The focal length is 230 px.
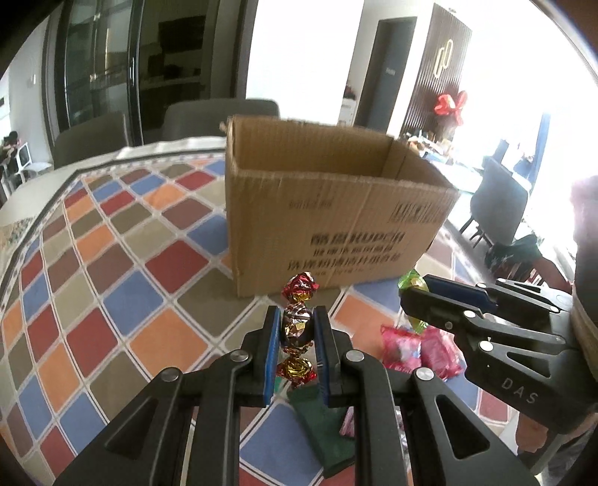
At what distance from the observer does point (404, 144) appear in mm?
268

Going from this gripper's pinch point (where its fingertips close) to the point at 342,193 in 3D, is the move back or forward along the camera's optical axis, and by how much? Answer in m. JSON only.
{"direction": "forward", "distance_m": 0.031}

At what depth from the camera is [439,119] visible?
193.6 centimetres

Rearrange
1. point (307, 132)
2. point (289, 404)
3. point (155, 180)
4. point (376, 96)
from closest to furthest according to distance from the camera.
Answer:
point (289, 404), point (307, 132), point (155, 180), point (376, 96)

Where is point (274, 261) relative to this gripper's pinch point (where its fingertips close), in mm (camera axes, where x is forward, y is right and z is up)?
(75, -19, 29)

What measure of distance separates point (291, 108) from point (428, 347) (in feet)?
4.625

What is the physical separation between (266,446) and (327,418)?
6.0 centimetres

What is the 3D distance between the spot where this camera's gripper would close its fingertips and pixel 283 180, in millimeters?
84

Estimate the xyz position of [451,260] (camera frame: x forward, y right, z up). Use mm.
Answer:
(348, 281, -12)

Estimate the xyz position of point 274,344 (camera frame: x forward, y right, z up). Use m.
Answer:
(0.094, -0.009, -0.039)

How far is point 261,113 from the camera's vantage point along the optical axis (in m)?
0.606

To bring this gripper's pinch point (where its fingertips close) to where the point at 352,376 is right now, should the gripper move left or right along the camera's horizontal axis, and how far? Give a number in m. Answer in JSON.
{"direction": "right", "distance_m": 0.021}

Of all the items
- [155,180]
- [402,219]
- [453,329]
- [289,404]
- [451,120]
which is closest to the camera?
[453,329]

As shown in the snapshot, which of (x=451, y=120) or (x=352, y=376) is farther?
(x=451, y=120)

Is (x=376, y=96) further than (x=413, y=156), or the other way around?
(x=376, y=96)

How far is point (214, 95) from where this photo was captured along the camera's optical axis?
118.5cm

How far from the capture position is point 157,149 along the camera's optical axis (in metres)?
0.504

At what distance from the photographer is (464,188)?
240.6 centimetres

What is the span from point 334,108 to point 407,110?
1.363 meters

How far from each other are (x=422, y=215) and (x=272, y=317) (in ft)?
0.580

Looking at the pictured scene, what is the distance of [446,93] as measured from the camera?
67.55 inches

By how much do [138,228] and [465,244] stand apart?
24.02 inches

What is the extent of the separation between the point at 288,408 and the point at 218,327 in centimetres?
10.6

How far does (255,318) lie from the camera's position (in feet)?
0.761

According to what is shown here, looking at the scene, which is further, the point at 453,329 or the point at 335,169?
the point at 335,169

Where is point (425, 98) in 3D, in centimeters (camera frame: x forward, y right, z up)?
(180.7, 142.4, 171.6)

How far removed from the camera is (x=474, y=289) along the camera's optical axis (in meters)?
0.117
